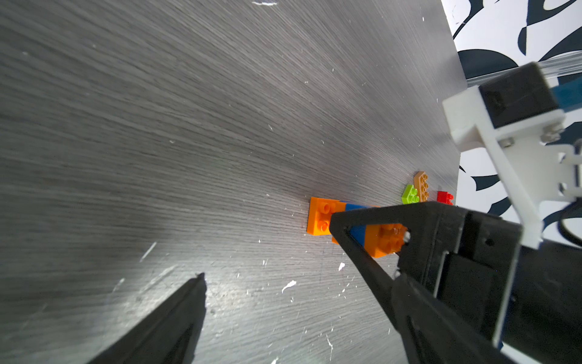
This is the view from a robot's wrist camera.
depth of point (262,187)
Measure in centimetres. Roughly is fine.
16

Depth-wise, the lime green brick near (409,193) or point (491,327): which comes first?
point (491,327)

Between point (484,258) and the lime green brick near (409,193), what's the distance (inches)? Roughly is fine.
11

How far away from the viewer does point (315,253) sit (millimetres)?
202

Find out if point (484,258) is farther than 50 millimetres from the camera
Yes.

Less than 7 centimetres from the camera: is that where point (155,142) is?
No.

